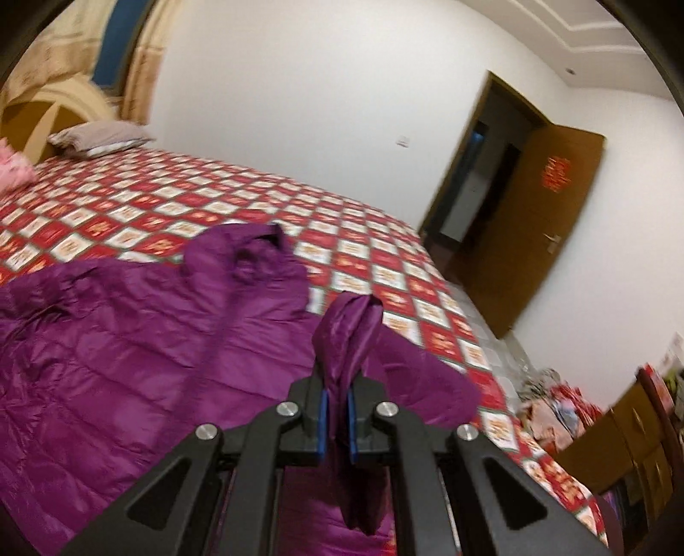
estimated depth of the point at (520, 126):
8.8 feet.
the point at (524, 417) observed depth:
3.5 feet.
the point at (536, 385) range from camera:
4.1 feet.
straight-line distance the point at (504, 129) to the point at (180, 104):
13.7 feet.
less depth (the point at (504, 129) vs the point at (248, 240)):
The point at (248, 240).
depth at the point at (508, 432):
1.1 feet.
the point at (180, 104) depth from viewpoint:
4.9 feet.
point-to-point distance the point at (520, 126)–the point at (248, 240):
14.9 feet.
